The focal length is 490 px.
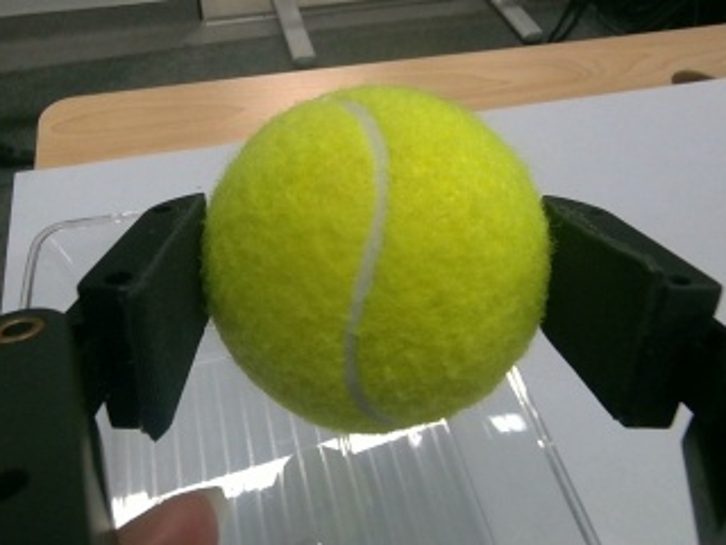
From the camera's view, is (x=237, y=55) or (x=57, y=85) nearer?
(x=57, y=85)

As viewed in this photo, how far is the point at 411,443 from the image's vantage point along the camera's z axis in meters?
0.224

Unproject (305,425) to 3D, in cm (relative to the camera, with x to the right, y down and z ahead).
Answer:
(-2.6, 7.0, 22.3)

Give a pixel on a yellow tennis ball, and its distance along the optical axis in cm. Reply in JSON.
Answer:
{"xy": [375, 257], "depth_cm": 7.3}

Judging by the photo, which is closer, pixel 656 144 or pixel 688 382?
pixel 688 382

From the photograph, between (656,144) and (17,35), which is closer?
(656,144)

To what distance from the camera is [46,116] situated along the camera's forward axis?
0.354 m

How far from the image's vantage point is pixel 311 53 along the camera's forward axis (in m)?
1.494

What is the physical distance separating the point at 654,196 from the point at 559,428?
0.188 meters

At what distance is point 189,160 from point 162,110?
8.6cm

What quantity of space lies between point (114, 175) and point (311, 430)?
202mm

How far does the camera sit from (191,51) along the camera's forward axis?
151.7 cm

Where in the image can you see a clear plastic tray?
(314, 478)

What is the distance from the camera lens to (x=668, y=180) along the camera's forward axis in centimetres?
34.6

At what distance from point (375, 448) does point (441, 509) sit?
3.7 centimetres

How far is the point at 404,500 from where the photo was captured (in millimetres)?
210

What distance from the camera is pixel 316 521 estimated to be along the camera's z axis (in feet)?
0.660

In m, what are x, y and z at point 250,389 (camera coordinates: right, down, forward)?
(-0.053, 0.055, 0.229)

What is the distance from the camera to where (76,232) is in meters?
0.188
